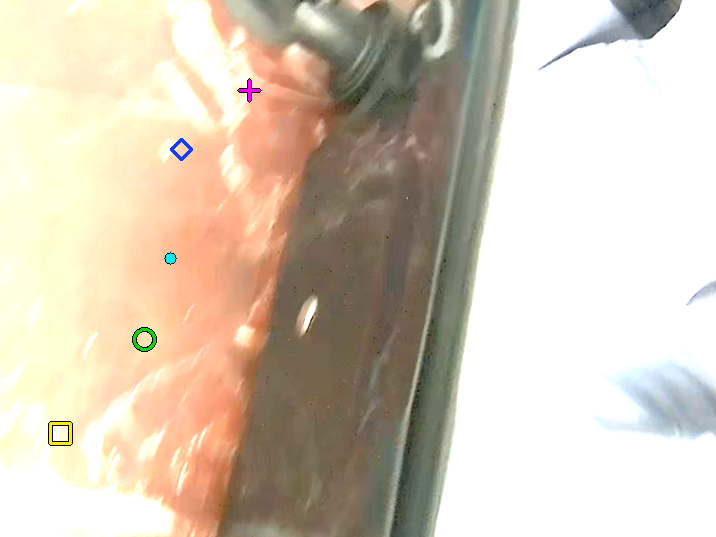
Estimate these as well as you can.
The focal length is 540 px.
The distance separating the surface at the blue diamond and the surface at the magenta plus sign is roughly 4.6 cm.
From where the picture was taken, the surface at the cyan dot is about 21.6 cm away.
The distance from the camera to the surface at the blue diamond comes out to 22.6 cm.
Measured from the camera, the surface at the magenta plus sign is 25.1 cm away.
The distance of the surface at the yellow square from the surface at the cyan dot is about 7.5 cm.
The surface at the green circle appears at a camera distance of 20.4 cm.
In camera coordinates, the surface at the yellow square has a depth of 18.1 cm.
